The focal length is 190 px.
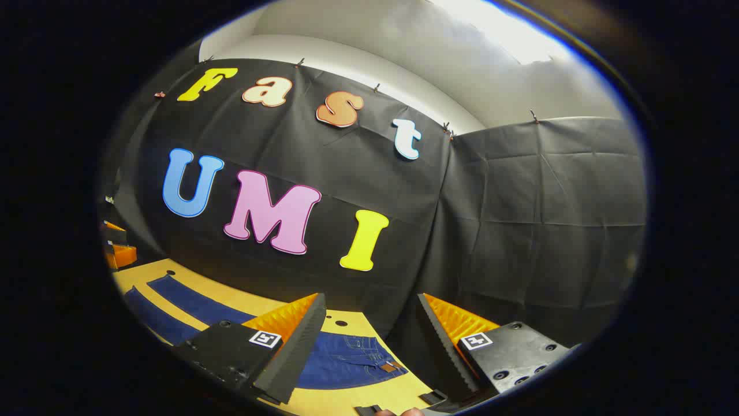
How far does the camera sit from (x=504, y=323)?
1.445 feet

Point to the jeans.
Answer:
[347, 361]

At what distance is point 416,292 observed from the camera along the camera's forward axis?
2.792 ft

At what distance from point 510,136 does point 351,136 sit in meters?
0.79

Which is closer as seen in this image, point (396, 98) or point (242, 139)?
point (242, 139)

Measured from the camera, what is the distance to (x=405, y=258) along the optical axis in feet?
2.76

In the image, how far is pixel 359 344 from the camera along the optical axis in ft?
1.59

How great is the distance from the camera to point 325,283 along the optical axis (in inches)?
28.49

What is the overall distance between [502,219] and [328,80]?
1.13 m

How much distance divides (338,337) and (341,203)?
1.926ft

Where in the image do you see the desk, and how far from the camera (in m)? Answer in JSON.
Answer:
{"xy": [231, 296], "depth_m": 0.539}

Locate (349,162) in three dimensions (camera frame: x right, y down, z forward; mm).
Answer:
(-86, -234, 732)

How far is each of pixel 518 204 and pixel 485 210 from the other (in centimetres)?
16.6

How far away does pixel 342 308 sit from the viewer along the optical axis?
0.78m

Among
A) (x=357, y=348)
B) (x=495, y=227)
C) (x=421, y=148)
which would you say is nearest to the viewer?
(x=357, y=348)

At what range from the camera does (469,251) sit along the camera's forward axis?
0.72 metres

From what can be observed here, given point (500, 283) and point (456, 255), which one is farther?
point (456, 255)

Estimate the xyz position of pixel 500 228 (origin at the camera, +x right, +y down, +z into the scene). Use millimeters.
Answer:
(543, 76, 630)

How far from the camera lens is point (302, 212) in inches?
26.08
